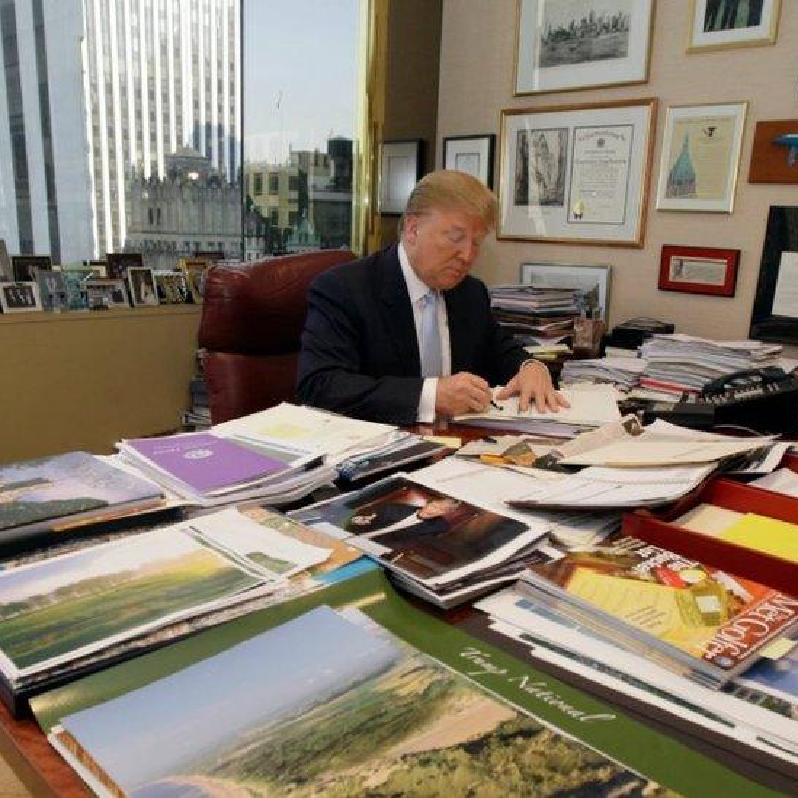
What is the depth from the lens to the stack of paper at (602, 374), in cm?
185.3
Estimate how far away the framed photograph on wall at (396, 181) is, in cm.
294.7
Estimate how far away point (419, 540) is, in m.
0.763
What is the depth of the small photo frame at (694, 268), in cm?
220.7
